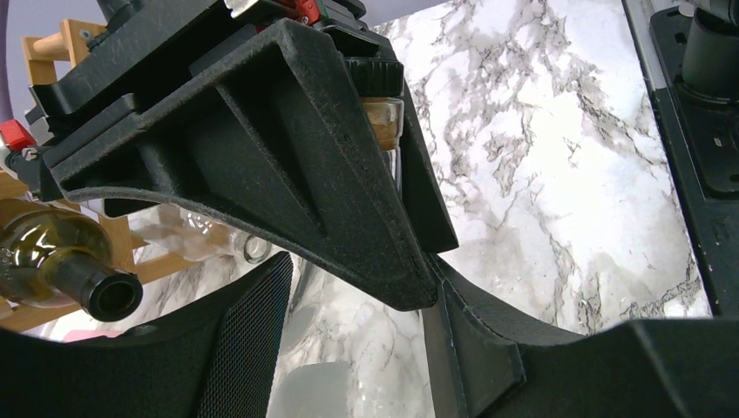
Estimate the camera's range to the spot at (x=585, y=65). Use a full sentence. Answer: The spot at (x=585, y=65) is at a depth of 35.1cm.
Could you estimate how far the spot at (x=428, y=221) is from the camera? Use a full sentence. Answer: The distance from the camera to the spot at (x=428, y=221) is 13.9cm.
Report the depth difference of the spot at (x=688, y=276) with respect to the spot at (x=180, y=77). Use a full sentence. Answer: Behind the spot at (x=180, y=77), at a greater camera distance, sits the spot at (x=688, y=276), by 12.3cm.
